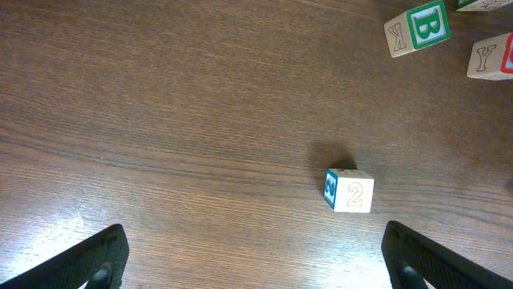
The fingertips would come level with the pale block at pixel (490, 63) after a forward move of 5.8 inches.
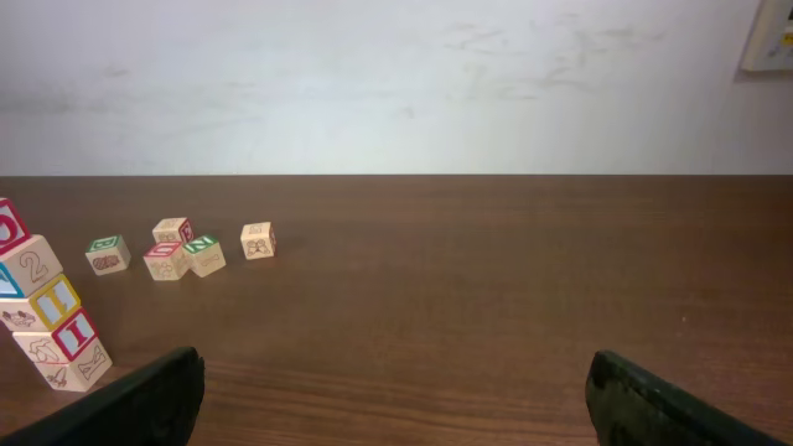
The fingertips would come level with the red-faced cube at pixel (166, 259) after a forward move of 11.2 inches.
